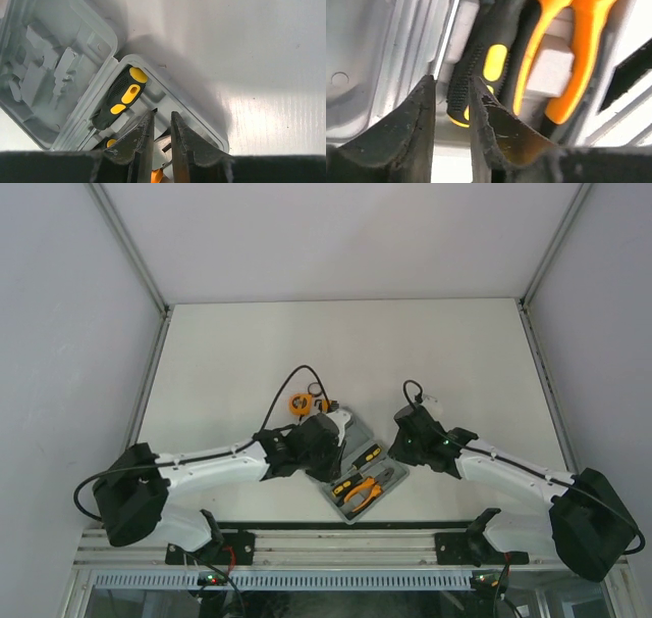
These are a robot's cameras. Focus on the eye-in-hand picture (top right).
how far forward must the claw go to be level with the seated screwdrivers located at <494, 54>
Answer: ~2.6 cm
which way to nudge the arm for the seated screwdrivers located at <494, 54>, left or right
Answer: right
